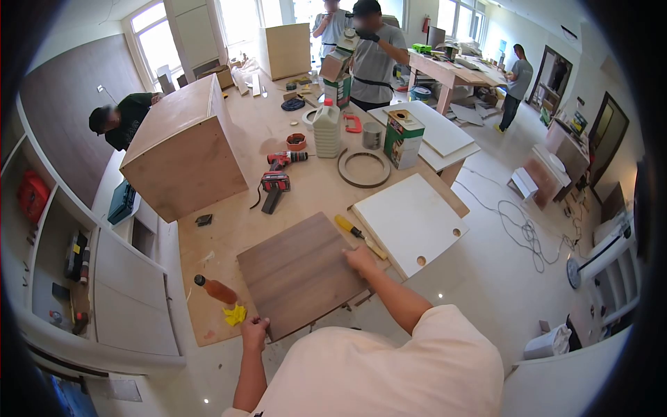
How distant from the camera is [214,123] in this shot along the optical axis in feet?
2.04

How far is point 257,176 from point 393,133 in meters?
0.65

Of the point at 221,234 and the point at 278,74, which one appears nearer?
the point at 221,234

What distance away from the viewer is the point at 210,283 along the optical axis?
0.53m

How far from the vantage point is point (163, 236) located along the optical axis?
170.0cm

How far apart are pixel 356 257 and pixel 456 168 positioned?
1.18 metres

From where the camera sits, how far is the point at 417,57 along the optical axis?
2.14 meters

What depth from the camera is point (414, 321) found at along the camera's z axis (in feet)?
1.33

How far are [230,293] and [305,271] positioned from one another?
0.838 feet

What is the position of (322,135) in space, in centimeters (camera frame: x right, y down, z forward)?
(-1.6, -32.6, 89.6)

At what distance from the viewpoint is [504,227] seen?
1.49 meters

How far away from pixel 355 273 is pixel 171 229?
1973 millimetres

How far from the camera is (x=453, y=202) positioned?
0.80 metres

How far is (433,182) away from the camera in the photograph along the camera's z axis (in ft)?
2.87

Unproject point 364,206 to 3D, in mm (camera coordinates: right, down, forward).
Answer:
(147, -14, 809)

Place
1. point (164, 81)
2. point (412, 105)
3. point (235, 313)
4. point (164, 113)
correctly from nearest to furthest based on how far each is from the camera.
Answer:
point (235, 313) → point (164, 113) → point (412, 105) → point (164, 81)

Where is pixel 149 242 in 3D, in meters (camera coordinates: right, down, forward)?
(-1.680, 0.302, 1.513)

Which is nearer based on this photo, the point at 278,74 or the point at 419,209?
the point at 419,209

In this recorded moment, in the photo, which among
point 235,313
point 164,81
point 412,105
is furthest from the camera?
point 164,81

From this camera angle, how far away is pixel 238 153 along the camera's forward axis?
1.06 metres

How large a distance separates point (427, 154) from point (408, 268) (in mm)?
681

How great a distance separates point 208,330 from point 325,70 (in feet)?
4.30

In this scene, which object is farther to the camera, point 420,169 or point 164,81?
point 164,81
